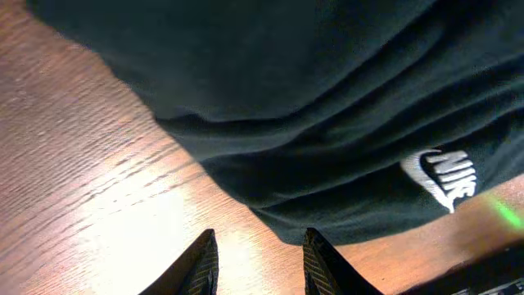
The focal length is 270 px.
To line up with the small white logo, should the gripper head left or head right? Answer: right
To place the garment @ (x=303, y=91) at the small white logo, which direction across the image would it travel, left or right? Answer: right
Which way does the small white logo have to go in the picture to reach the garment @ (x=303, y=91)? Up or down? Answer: up
